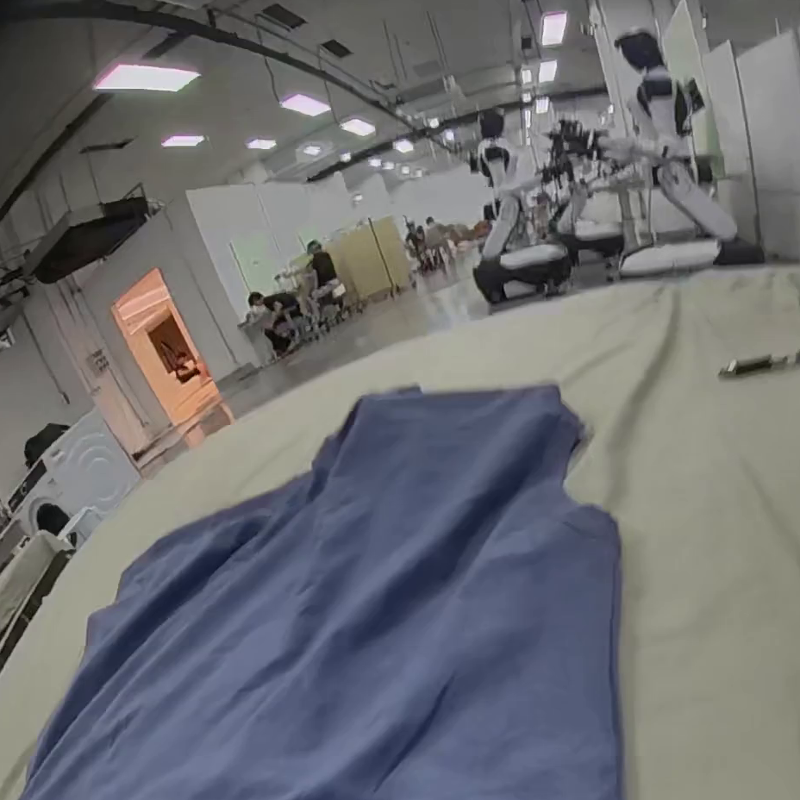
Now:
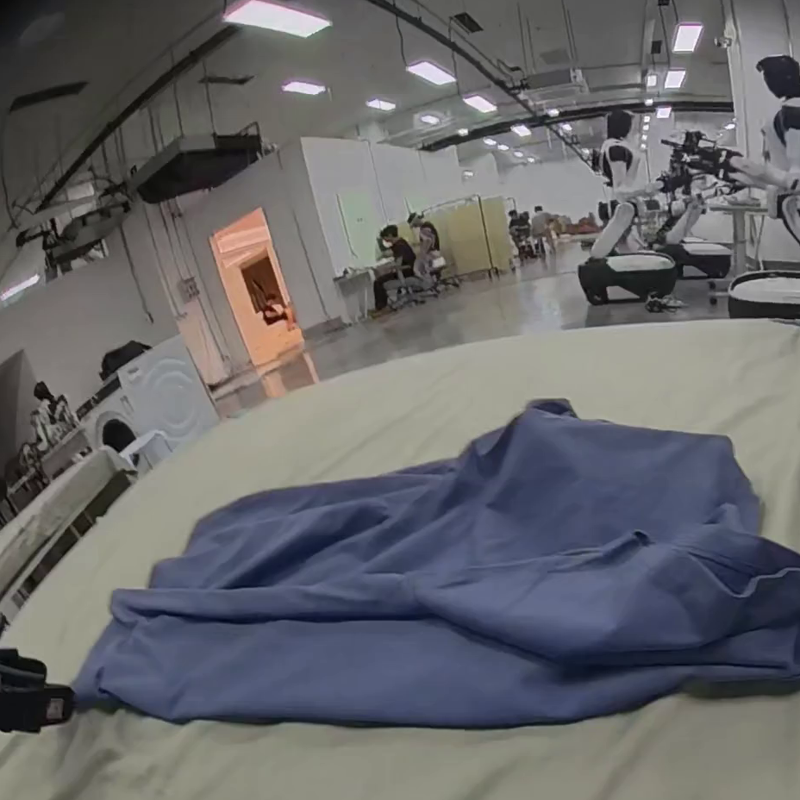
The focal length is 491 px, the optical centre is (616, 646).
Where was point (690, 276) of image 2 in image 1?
[585, 260]
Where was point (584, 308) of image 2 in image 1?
[485, 309]
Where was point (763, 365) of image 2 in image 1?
[620, 319]
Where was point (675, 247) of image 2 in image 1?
[566, 235]
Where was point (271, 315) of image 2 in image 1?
[183, 373]
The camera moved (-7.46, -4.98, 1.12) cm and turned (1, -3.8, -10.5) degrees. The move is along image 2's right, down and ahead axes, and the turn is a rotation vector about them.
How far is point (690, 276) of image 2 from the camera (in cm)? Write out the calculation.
In image 1: (585, 260)
Lens distortion: too large to triangulate
Depth ≈ 372.7 cm
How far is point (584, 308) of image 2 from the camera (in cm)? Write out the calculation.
In image 1: (485, 309)
Lens distortion: too large to triangulate
Depth ≈ 332.5 cm
